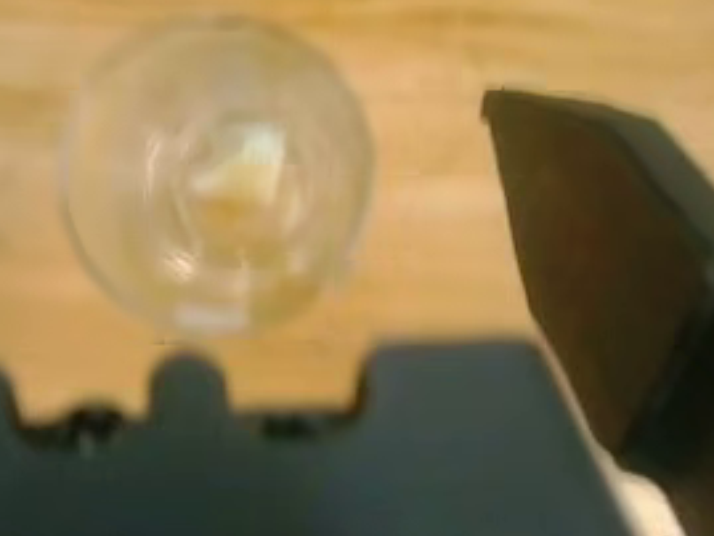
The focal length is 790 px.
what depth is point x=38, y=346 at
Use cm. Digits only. 25.7
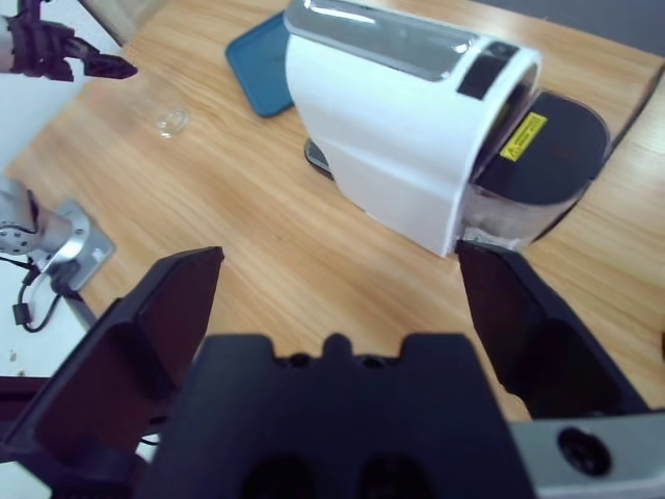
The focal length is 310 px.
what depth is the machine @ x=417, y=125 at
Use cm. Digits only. 22.8
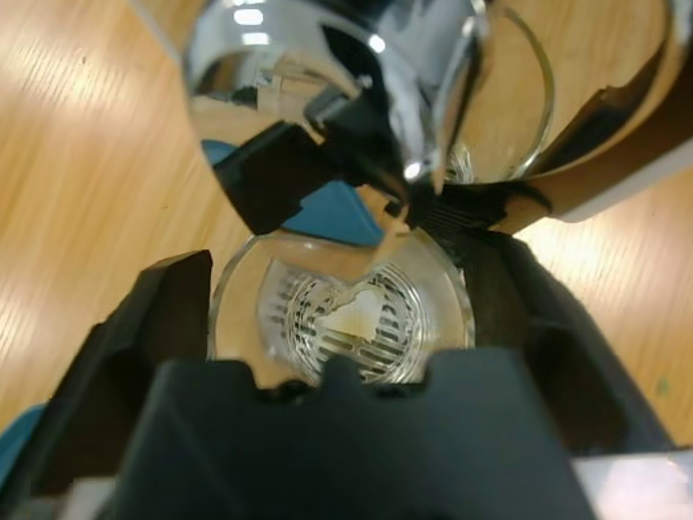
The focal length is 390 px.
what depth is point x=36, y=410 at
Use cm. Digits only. 20.5
